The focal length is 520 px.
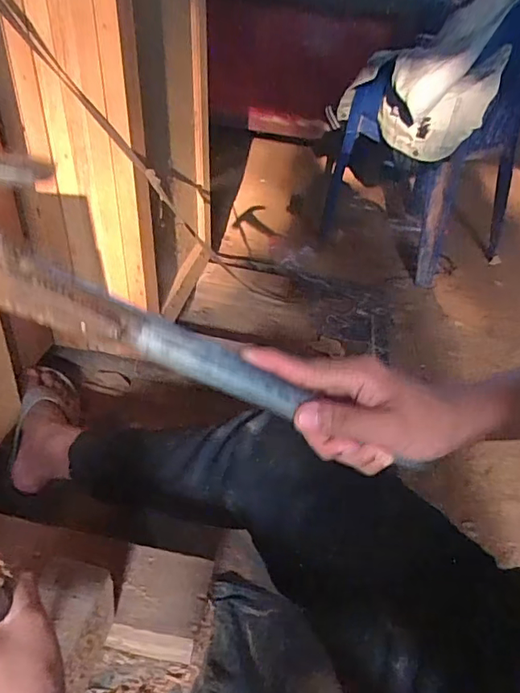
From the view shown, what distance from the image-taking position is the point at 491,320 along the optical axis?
138.1 centimetres

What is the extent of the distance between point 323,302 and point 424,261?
378 mm

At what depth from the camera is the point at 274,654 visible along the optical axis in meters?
0.699

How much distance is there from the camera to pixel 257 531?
60.7 centimetres

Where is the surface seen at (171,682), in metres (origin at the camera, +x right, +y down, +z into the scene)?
(-0.112, 0.429, 0.661)

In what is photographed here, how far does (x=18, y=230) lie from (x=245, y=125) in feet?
4.493

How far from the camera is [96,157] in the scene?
0.787 m

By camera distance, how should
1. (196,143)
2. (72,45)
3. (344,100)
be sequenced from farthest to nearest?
(344,100) → (196,143) → (72,45)

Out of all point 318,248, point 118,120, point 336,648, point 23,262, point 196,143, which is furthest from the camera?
point 318,248

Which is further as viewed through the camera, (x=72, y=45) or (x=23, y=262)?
(x=72, y=45)

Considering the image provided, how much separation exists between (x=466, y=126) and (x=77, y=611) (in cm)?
146.8

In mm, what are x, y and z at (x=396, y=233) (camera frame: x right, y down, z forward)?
(499, -413, 1894)

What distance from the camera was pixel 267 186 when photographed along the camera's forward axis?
2.133 m

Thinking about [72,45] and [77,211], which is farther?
[77,211]

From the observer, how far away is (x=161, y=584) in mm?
699

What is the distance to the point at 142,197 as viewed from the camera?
0.853 meters

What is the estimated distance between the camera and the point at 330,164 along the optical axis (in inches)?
90.92

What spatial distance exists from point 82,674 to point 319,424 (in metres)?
0.445

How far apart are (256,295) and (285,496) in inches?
29.48

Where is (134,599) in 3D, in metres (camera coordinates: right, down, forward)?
(-0.163, 0.330, 0.676)

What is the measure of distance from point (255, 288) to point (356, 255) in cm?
62.3

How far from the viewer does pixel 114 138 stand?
76.8 cm

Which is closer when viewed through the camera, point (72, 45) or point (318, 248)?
point (72, 45)
